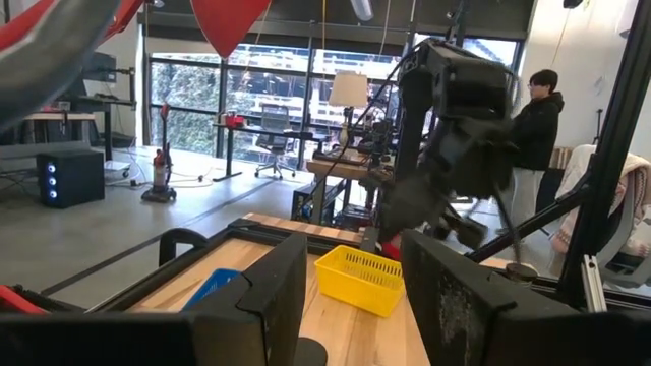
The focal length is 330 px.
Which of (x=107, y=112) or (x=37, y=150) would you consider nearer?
(x=37, y=150)

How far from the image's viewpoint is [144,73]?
5.045 m

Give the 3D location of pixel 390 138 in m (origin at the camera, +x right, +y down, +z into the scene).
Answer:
(0.389, -0.297, 2.062)

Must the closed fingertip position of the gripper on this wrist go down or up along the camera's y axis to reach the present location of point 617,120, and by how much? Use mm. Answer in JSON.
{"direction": "up", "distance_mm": 133}

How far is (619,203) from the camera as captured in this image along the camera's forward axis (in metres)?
1.756

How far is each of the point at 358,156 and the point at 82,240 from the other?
219.8cm

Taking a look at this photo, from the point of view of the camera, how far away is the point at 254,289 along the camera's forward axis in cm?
6.6

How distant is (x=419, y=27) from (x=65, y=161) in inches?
165.64

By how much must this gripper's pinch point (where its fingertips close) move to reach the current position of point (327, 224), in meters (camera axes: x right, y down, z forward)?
(-0.016, 0.271, 2.423)

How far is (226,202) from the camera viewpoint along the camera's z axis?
12.333 ft

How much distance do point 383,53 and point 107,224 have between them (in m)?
3.774

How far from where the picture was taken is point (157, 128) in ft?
16.892

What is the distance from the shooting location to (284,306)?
0.072m

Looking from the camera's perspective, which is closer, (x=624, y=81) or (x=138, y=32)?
(x=624, y=81)

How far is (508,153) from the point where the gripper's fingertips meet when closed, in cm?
28.5

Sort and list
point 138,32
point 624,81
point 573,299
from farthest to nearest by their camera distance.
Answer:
point 138,32 > point 573,299 > point 624,81

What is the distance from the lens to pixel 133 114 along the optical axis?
4812mm

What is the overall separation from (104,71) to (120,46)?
1.062 metres

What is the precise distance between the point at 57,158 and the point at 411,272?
374.9cm

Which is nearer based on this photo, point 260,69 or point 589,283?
point 589,283

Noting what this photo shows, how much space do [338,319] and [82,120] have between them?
3998mm

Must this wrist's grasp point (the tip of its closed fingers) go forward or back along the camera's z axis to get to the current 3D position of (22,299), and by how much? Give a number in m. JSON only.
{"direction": "forward", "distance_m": 0.170}

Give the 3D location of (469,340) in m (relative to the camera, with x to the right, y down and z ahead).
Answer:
(0.029, 0.031, 0.066)

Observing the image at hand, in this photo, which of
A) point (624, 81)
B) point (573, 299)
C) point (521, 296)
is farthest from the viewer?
point (573, 299)

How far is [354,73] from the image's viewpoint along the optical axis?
2.130 metres

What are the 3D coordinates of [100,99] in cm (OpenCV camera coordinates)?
(-250.2, -95.9, 358.3)

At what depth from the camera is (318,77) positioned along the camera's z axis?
15.333 ft
